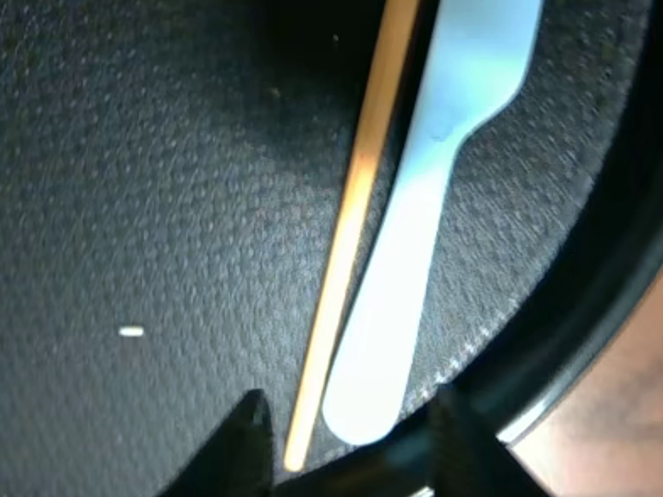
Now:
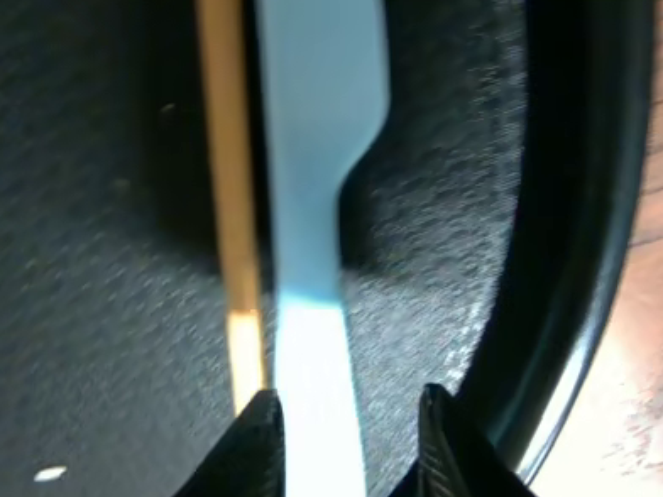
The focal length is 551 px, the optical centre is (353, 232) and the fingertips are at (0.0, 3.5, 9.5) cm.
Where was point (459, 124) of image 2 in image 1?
[567, 110]
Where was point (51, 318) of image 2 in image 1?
[177, 196]
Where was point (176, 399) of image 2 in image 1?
[263, 289]
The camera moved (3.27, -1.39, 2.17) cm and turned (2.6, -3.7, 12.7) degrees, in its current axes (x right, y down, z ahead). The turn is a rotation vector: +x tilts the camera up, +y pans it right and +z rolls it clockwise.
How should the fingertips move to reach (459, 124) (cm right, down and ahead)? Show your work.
Same point in image 1: (567, 110)
Lens distortion: small
Without the rotation = (567, 110) rotated by (-2.6, 3.7, -12.7) degrees = (576, 85)
Disparity in x = 576 - 459 = 117 px
Pixels from centre = 576 - 353 = 223 px
Depth = (focal length * move right - pixels from centre * move ahead) / disparity = (551 * 3.27 - 223 * 2.17) / 117 = (1801.77 - 483.91) / 117 = 1317.86 / 117 = 11.3 cm
Right of the camera = (x - centre x) * depth / focal length = (459 - 353) * 11.3 / 551 = 2.2 cm
Down from the camera = (y - centre y) * depth / focal length = (124 - 232) * 11.3 / 551 = -2.2 cm
From the fingertips = (right, down, depth) - fingertips = (2.2, -2.2, 11.3) - (0.0, 3.5, 9.5) = (2.2, -5.7, 1.8) cm
Between the fingers? no
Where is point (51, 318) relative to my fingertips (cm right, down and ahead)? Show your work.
Same point in image 1: (177, 196)
Lens distortion: small
Without the rotation = (177, 196) rotated by (-2.6, 3.7, -12.7) degrees = (214, 256)
Disparity in x = 214 - 51 = 163 px
Pixels from centre = 214 - 353 = -139 px
Depth = (focal length * move right - pixels from centre * move ahead) / disparity = (551 * 3.27 - (-139) * 2.17) / 163 = (1801.77 - (-301.63)) / 163 = 2103.4 / 163 = 12.9 cm
Right of the camera = (x - centre x) * depth / focal length = (51 - 353) * 12.9 / 551 = -7.1 cm
Down from the camera = (y - centre y) * depth / focal length = (318 - 232) * 12.9 / 551 = 2.0 cm
From the fingertips = (right, down, depth) - fingertips = (-7.1, 2.0, 12.9) - (0.0, 3.5, 9.5) = (-7.1, -1.5, 3.4) cm
Between the fingers? no
